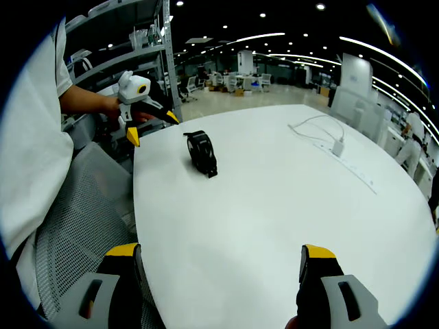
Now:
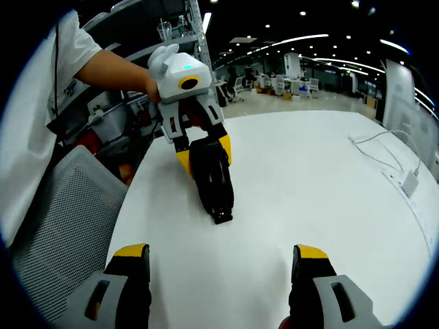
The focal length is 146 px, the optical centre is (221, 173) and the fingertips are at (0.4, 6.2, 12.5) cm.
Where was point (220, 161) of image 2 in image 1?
[208, 142]
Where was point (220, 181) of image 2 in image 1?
[210, 153]
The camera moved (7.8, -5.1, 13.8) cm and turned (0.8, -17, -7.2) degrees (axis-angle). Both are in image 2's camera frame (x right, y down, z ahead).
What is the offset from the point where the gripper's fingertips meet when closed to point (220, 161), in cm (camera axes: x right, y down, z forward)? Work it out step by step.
Same point in image 1: (208, 142)
Lens distortion: small
Without the rotation = (208, 142) rotated by (-0.8, 17, 7.2) degrees = (256, 145)
Disparity in x = 256 - 220 = 36 px
Pixels from centre = 256 - 221 = 35 px
Depth = (focal length * move right - pixels from centre * move ahead) / disparity = (146 * 7.8 - 35 * 13.8) / 36 = (1138.8 - 483) / 36 = 655.8 / 36 = 18.2 cm
Right of the camera = (x - centre x) * depth / focal length = (220 - 221) * 18.2 / 146 = -0.1 cm
Down from the camera = (y - centre y) * depth / focal length = (161 - 173) * 18.2 / 146 = -1.5 cm
Offset = (right, down, depth) - fingertips = (-0.1, -1.5, 18.2) - (0.4, 6.2, 12.5) = (-0.5, -7.7, 5.7) cm
Between the fingers? no
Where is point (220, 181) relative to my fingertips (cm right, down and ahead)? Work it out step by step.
Same point in image 1: (210, 153)
Lens distortion: small
Without the rotation = (210, 153) rotated by (-0.8, 17, 7.2) degrees = (256, 156)
Disparity in x = 256 - 220 = 36 px
Pixels from centre = 256 - 221 = 35 px
Depth = (focal length * move right - pixels from centre * move ahead) / disparity = (146 * 7.8 - 35 * 13.8) / 36 = (1138.8 - 483) / 36 = 655.8 / 36 = 18.2 cm
Right of the camera = (x - centre x) * depth / focal length = (220 - 221) * 18.2 / 146 = -0.1 cm
Down from the camera = (y - centre y) * depth / focal length = (181 - 173) * 18.2 / 146 = 1.0 cm
Offset = (right, down, depth) - fingertips = (-0.1, 1.0, 18.2) - (0.4, 6.2, 12.5) = (-0.5, -5.2, 5.7) cm
Between the fingers? no
